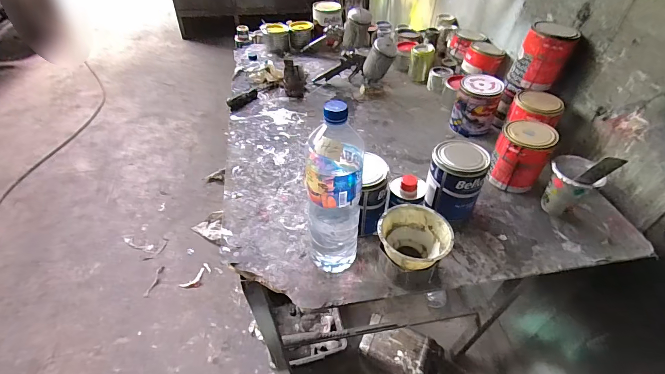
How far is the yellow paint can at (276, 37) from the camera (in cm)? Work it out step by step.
Edge pixels: (279, 22), (279, 55)
Real size ≈ 12.4 cm
Size in pixels = 55 − 22 = 33 px
Focal length ≈ 340 px
Distance from the camera = focal length × real size ÷ size in pixels = 340 × 12.4 ÷ 33 = 127.8 cm
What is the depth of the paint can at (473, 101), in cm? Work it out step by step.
Edge pixels: (486, 74), (464, 136)
Real size ≈ 17.7 cm
Size in pixels = √((486 − 464)² + (136 − 74)²) = 66 px
Distance from the camera = focal length × real size ÷ size in pixels = 340 × 17.7 ÷ 66 = 91.2 cm
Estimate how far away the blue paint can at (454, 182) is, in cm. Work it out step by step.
Edge pixels: (475, 143), (447, 220)
Real size ≈ 16.9 cm
Size in pixels = √((475 − 447)² + (220 − 143)²) = 82 px
Distance from the camera = focal length × real size ÷ size in pixels = 340 × 16.9 ÷ 82 = 70.1 cm
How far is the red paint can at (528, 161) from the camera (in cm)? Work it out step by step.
Edge pixels: (537, 121), (501, 190)
Real size ≈ 17.5 cm
Size in pixels = √((537 − 501)² + (190 − 121)²) = 78 px
Distance from the camera = focal length × real size ÷ size in pixels = 340 × 17.5 ÷ 78 = 76.3 cm
